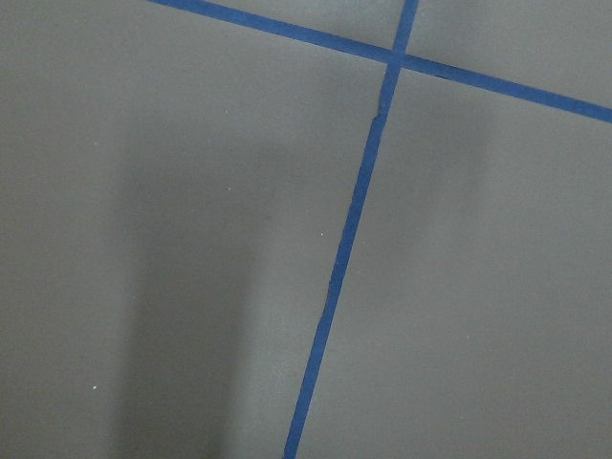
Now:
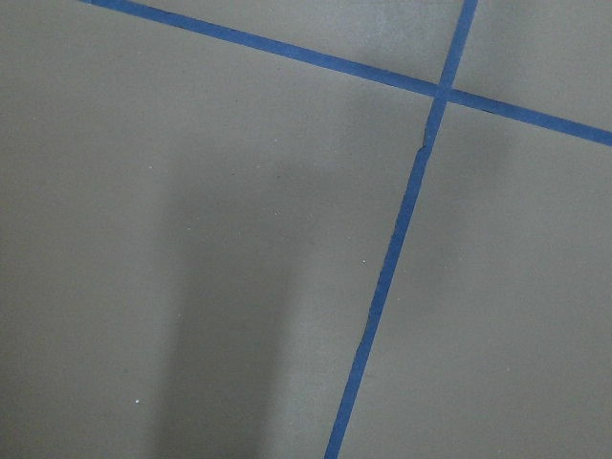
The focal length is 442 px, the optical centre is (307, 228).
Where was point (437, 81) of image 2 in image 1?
[390, 47]
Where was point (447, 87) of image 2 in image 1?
[400, 52]
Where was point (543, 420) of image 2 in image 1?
[503, 383]
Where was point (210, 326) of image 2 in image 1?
[167, 307]
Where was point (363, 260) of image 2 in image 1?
[321, 233]
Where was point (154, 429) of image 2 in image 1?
[113, 415]
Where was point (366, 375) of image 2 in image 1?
[328, 348]
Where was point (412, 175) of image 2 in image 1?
[368, 144]
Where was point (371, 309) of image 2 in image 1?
[331, 282]
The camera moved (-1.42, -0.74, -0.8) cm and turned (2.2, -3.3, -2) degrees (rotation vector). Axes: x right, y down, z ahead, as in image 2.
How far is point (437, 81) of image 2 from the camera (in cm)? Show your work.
Same point in image 1: (390, 47)
Lens distortion: small
Without the rotation = (390, 47) rotated by (-2.2, 3.3, 2) degrees = (421, 68)
Parallax in x = 421 - 437 = -16 px
Pixels from centre = 421 - 307 = 114 px
Depth = (focal length * move right - pixels from centre * move ahead) / parallax = (442 * (-1.42) - 114 * (-0.8)) / (-16) = (-627.64 - (-91.2)) / (-16) = -536.44 / (-16) = 33.5 cm
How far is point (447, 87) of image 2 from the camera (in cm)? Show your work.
Same point in image 1: (400, 52)
Lens distortion: small
Without the rotation = (400, 52) rotated by (-2.2, 3.3, 2) degrees = (431, 73)
Parallax in x = 431 - 447 = -16 px
Pixels from centre = 431 - 307 = 124 px
Depth = (focal length * move right - pixels from centre * move ahead) / parallax = (442 * (-1.42) - 124 * (-0.8)) / (-16) = (-627.64 - (-99.2)) / (-16) = -528.44 / (-16) = 33.0 cm
